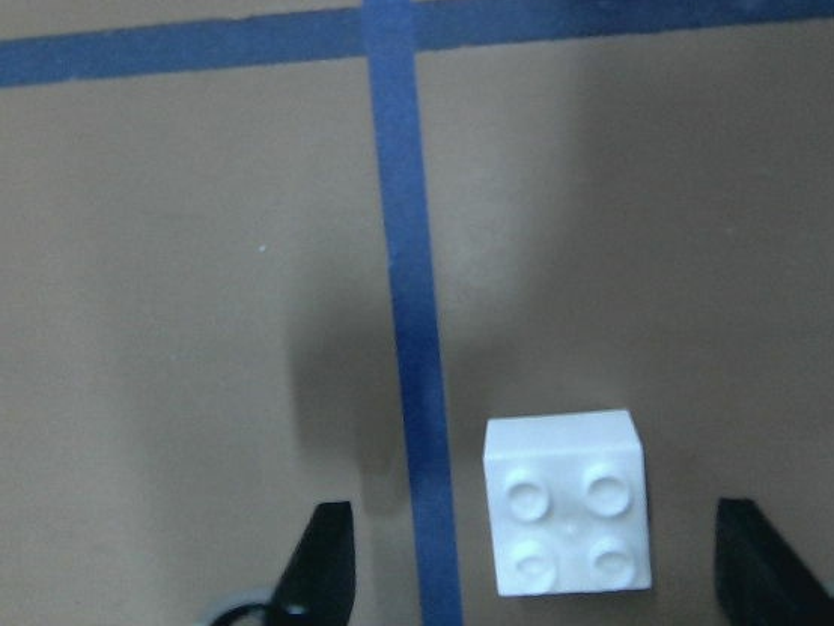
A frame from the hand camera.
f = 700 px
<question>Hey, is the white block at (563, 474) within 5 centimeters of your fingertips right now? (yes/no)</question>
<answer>Yes.</answer>
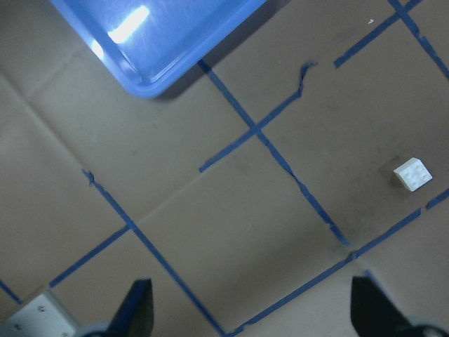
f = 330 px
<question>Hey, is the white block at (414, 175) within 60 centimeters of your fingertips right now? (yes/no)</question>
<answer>Yes.</answer>
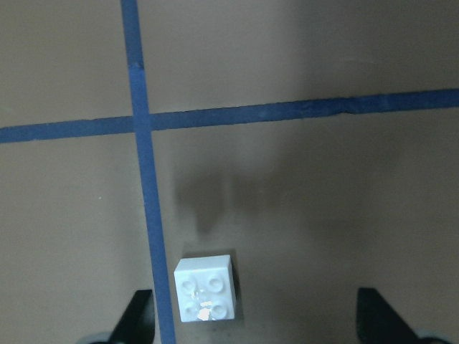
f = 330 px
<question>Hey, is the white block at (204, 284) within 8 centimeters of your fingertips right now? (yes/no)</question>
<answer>Yes.</answer>
